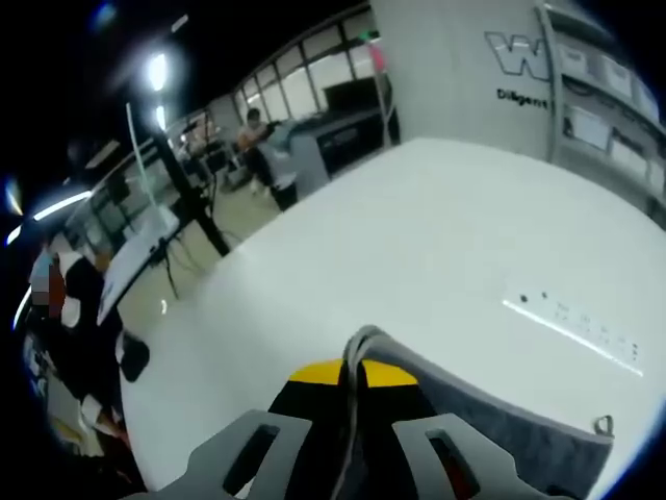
Is the spot at pixel (x=503, y=385) or the spot at pixel (x=255, y=221) the nearer one?
A) the spot at pixel (x=503, y=385) B) the spot at pixel (x=255, y=221)
Answer:
A
Is the spot at pixel (x=508, y=141) or the spot at pixel (x=332, y=342) the nearer one?
A) the spot at pixel (x=508, y=141) B) the spot at pixel (x=332, y=342)
Answer:
B
Is the spot at pixel (x=275, y=279) or the spot at pixel (x=509, y=314) the nearer one?
A) the spot at pixel (x=275, y=279) B) the spot at pixel (x=509, y=314)
Answer:
B
depth from camera for the spot at pixel (x=261, y=260)
A) 786 millimeters B) 1687 millimeters C) 3619 millimeters D) 367 millimeters
Answer:
D
Any idea how far the spot at pixel (x=261, y=260) is from the spot at pixel (x=508, y=141)?
A) 1181 millimeters B) 2410 millimeters C) 579 millimeters
Answer:
B
